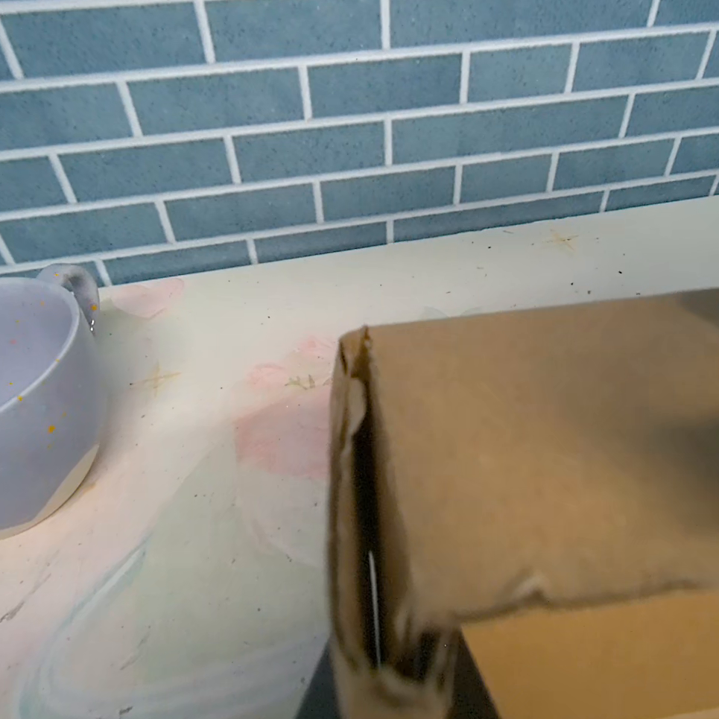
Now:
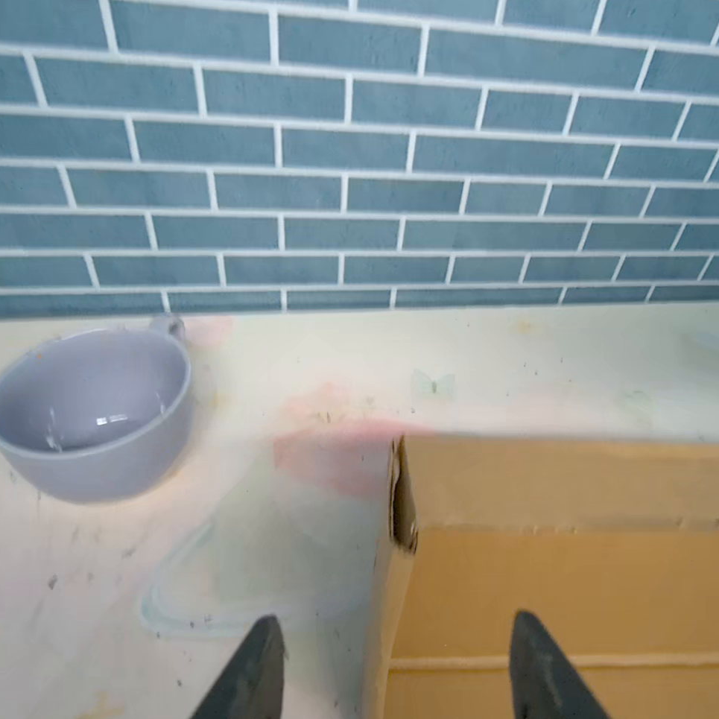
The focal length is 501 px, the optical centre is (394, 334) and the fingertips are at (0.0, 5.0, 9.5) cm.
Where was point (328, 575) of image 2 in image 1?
[315, 615]
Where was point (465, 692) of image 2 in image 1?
out of view
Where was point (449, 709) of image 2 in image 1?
out of view
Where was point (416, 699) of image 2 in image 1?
out of view
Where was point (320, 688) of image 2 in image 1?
out of view
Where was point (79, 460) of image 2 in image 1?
out of view
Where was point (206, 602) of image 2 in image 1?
[124, 682]
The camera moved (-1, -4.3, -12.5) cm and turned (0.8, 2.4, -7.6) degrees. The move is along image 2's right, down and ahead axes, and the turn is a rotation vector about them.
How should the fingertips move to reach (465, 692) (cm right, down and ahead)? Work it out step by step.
In image 1: out of view, so can't triangulate
Estimated depth ~ 27.3 cm
Right of the camera ~ 3.9 cm
Down from the camera ~ 18.2 cm
Offset = (right, down, depth) - fingertips = (3.9, 18.2, 27.3) - (0.0, 5.0, 9.5) = (3.9, 13.2, 17.8) cm
Between the fingers? no
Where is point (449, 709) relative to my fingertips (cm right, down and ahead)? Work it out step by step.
In image 1: out of view, so can't triangulate
Estimated depth ~ 26.6 cm
Right of the camera ~ 3.0 cm
Down from the camera ~ 18.6 cm
Offset = (right, down, depth) - fingertips = (3.0, 18.6, 26.6) - (0.0, 5.0, 9.5) = (3.0, 13.6, 17.1) cm
Between the fingers? no
